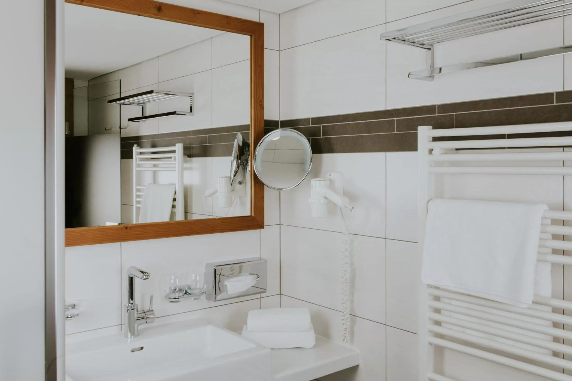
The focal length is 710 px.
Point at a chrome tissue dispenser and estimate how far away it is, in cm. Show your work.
Location: (235, 277)
Edges: (206, 284), (266, 272)
Apparent size = sqrt((266 - 206)**2 + (284 - 272)**2) = 61 px
True size ~ 24.5 cm
Depth = focal length * true size / apparent size = 710 * 24.5 / 61 = 285.2 cm
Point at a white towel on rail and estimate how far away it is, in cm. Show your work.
Location: (485, 249)
Edges: (425, 232), (548, 268)
Apparent size = sqrt((548 - 425)**2 + (268 - 232)**2) = 128 px
True size ~ 40.1 cm
Depth = focal length * true size / apparent size = 710 * 40.1 / 128 = 222.4 cm
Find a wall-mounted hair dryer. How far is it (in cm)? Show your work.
Location: (328, 194)
Edges: (314, 216), (340, 173)
Apparent size = sqrt((340 - 314)**2 + (216 - 173)**2) = 50 px
True size ~ 19.4 cm
Depth = focal length * true size / apparent size = 710 * 19.4 / 50 = 275.5 cm
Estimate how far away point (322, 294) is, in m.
2.867
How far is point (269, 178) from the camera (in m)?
2.843
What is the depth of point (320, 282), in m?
2.877
